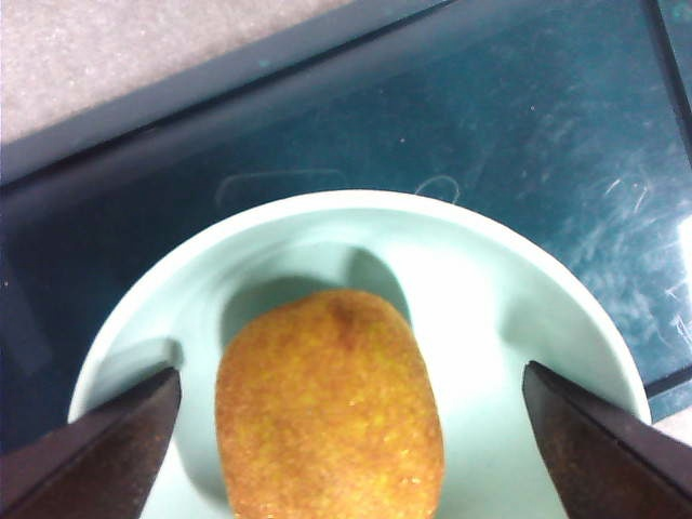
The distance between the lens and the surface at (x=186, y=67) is 15 centimetres.
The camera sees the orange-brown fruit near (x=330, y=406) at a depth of 11 centimetres.
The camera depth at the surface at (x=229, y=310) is 13 centimetres.
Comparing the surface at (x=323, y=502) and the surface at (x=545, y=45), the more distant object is the surface at (x=545, y=45).
